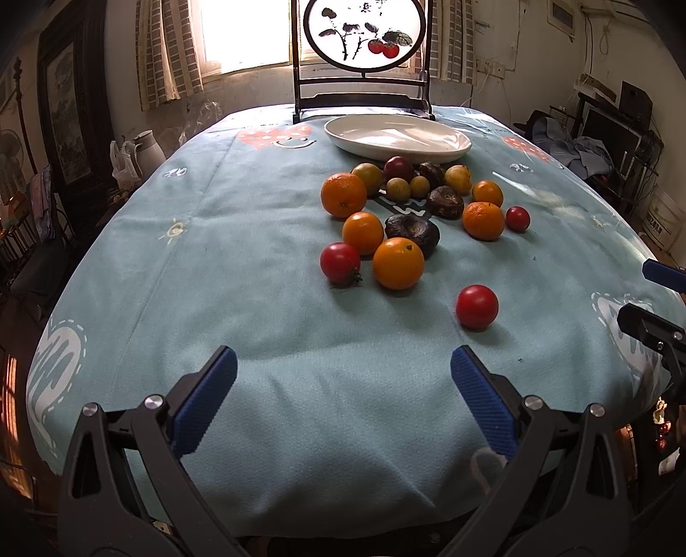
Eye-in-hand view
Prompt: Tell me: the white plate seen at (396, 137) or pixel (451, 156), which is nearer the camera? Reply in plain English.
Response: Going with pixel (451, 156).

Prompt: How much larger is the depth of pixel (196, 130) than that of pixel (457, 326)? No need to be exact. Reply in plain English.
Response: My estimate is 791 mm.

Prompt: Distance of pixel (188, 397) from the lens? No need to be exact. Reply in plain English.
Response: That's 70 mm.

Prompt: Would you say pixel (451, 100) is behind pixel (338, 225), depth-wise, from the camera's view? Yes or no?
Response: yes

